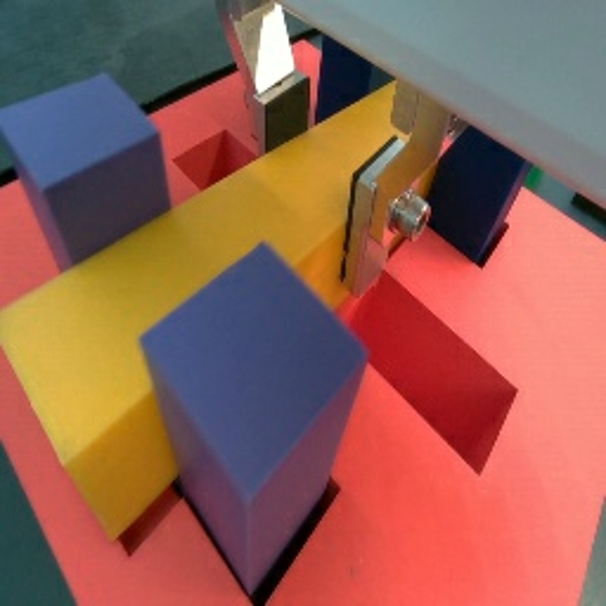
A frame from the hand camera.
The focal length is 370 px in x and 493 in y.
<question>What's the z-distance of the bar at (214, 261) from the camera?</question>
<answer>~10.2 cm</answer>
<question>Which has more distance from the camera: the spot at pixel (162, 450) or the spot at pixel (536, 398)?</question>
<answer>the spot at pixel (536, 398)</answer>
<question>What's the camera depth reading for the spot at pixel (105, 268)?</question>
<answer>~9.7 cm</answer>
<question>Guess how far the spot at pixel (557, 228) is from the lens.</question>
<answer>~18.3 cm</answer>
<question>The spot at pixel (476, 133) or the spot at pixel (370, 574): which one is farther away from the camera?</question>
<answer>the spot at pixel (476, 133)</answer>
